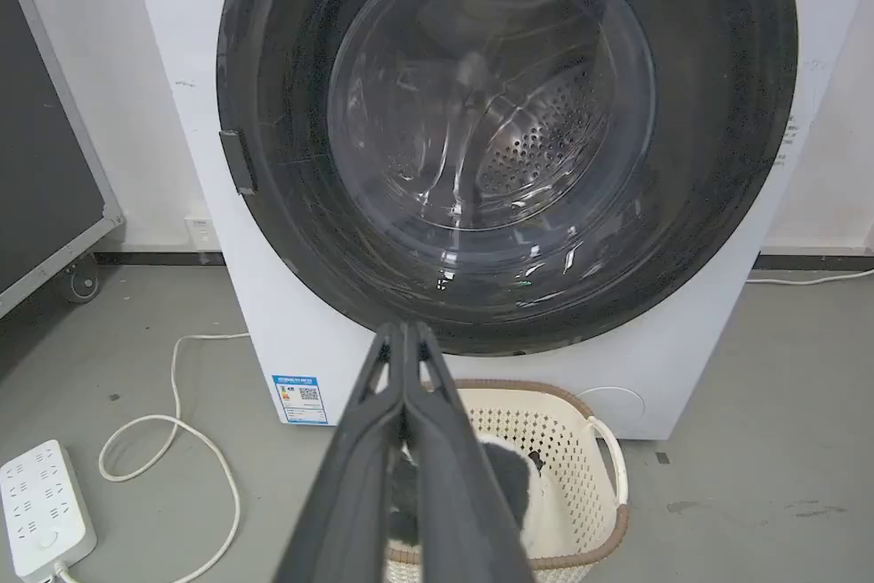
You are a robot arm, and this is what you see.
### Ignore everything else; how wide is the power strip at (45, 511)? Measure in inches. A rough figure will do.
Roughly 4 inches.

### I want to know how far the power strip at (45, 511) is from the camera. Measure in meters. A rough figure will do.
0.61 meters.

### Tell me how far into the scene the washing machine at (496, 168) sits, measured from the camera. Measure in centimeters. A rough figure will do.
47 centimeters, roughly.

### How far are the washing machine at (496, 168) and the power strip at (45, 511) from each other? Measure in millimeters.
My estimate is 778 millimeters.

